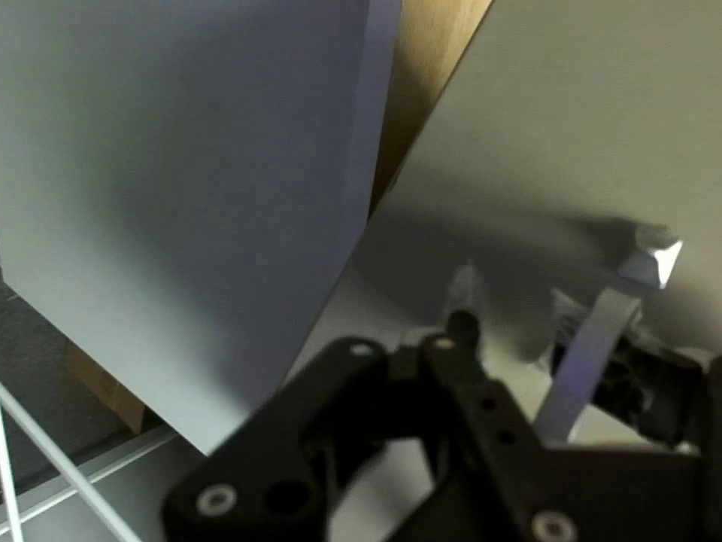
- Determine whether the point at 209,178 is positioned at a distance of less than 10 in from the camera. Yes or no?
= No.
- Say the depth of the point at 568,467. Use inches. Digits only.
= 3.4
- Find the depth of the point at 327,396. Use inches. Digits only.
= 4.3
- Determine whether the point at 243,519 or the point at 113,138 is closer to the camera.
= point at 243,519
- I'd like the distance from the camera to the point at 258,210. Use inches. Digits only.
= 18.1
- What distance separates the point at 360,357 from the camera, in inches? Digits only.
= 4.7
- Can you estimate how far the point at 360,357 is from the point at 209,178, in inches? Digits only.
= 15.6
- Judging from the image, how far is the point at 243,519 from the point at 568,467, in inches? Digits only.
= 2.0
